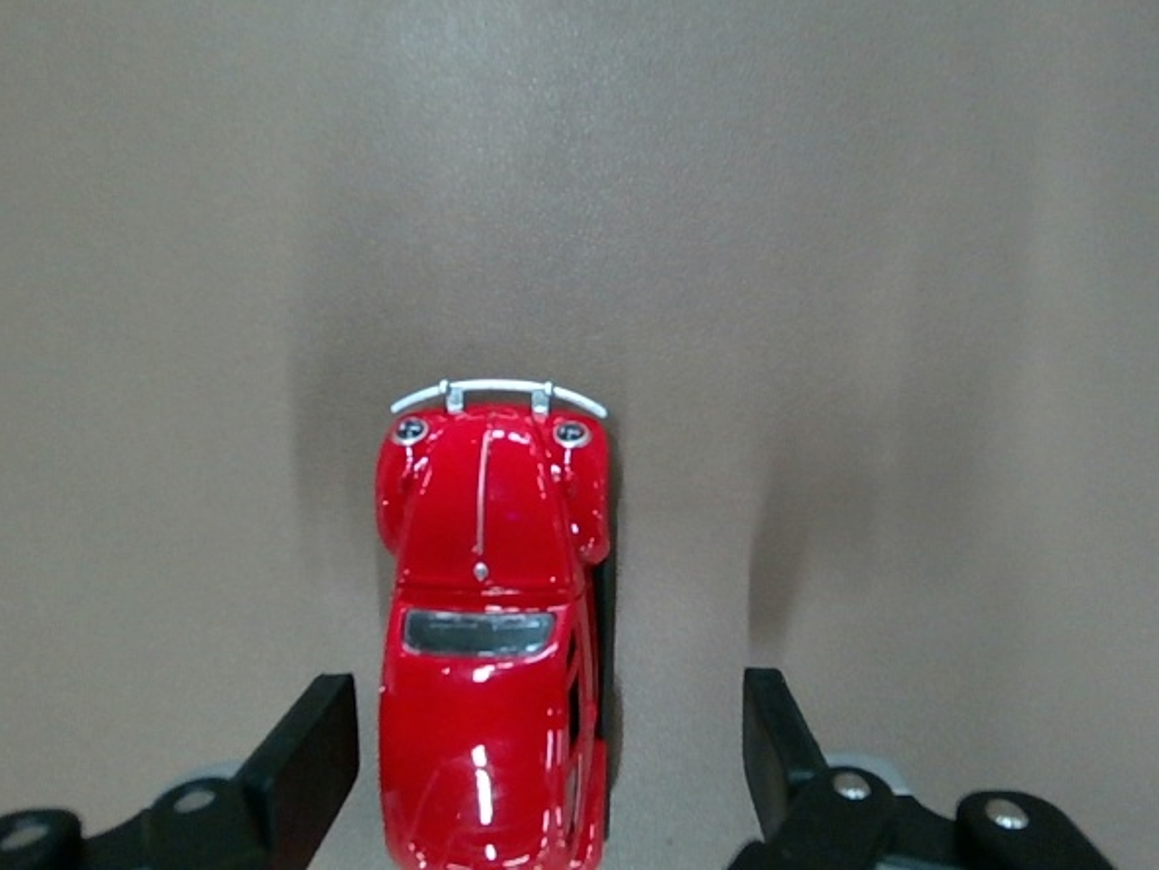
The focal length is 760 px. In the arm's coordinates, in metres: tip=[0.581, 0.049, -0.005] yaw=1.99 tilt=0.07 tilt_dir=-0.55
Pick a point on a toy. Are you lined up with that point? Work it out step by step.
Toy: at (491, 487)
Going straight down, the gripper lands at: (552, 695)
Error right in the picture ≈ -0.006 m
Error up in the picture ≈ 0.052 m
Picture right, in the arm's axes = (cos(yaw), sin(yaw)) = (cos(1.99), sin(1.99)) = (-0.407, 0.913)
Picture up, in the arm's axes = (-sin(yaw), cos(yaw)) = (-0.913, -0.407)
Move = error right · picture right + error up · picture up = -0.006 · (-0.407, 0.913) + 0.052 · (-0.913, -0.407) = (-0.045, -0.027) m
Target = tip + move = (0.581, 0.049) + (-0.045, -0.027) = (0.536, 0.022) m
Length of the move = √((-0.045)² + (-0.027)²) = 0.052 m
Lined up (within 0.02 m)? 0.052 ≥ 0.02, so no
